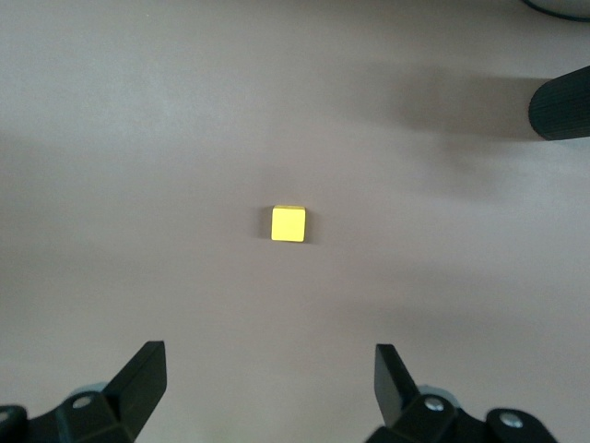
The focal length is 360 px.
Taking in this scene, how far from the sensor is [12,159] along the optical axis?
582 millimetres

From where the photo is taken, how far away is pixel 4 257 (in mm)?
607

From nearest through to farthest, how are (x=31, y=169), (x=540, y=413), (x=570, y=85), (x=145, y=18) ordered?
(x=570, y=85)
(x=145, y=18)
(x=31, y=169)
(x=540, y=413)

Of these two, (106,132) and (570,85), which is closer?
(570,85)

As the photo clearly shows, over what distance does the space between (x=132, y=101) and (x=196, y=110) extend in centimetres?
10.4

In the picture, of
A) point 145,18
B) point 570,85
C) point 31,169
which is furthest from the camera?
point 31,169

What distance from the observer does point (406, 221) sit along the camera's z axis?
0.59 metres

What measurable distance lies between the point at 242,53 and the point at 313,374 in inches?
21.78

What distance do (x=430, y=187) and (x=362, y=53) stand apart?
0.24 m

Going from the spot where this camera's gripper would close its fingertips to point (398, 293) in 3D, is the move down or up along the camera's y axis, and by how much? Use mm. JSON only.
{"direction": "down", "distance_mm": 61}

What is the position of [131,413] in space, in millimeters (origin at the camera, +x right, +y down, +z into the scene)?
(-57, 65, 121)

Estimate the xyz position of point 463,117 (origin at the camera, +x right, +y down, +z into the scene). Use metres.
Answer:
(0.267, -0.169, 0.570)

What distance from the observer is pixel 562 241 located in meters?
0.60

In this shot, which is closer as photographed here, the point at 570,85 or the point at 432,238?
the point at 570,85

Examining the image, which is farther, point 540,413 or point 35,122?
point 540,413

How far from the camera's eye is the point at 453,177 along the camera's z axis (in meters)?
0.58

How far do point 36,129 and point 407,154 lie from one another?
1.982 ft

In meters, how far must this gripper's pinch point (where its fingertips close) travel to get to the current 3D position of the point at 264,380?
0.53

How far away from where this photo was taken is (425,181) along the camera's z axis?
0.58m

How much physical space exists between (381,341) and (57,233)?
58.7cm

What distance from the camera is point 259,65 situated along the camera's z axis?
55.9cm

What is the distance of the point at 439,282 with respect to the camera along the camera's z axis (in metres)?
0.61

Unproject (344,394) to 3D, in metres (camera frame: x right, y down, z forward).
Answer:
(0.085, 0.310, 0.642)

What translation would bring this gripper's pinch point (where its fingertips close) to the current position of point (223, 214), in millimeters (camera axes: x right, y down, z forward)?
(-112, -74, 432)

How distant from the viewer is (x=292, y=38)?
55.2 cm

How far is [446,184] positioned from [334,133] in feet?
0.67

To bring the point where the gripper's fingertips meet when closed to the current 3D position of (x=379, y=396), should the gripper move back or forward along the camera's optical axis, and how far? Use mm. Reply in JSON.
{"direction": "back", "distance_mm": 21}
